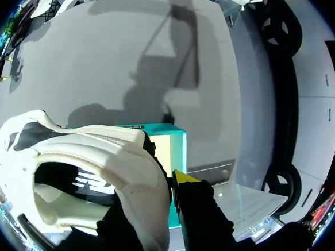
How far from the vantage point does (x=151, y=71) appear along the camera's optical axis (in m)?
0.34

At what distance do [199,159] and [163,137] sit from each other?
154 millimetres

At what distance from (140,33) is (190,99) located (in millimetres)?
294

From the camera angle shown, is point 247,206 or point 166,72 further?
point 166,72

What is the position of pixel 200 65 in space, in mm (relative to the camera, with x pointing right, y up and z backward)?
(112, 203, -367)

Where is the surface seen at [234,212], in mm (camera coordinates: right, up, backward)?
(158, -206, -200)

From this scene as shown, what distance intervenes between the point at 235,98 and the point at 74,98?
1.891 feet

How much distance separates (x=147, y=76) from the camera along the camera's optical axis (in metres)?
0.34

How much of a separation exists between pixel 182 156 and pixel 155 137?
13.8 centimetres

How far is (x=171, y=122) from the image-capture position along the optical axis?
0.37 metres

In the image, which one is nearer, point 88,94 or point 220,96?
point 88,94

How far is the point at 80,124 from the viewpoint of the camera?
32.4 cm

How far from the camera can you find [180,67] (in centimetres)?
35.7

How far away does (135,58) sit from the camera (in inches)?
13.03

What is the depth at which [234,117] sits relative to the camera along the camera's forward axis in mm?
409

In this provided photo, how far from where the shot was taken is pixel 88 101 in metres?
0.32

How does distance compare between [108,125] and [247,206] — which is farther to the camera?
[108,125]

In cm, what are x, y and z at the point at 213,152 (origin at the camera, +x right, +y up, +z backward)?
(16.8, -9.8, -41.1)

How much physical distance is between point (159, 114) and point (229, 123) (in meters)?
0.26

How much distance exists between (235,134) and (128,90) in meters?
0.42

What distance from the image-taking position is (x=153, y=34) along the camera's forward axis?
1.074 ft
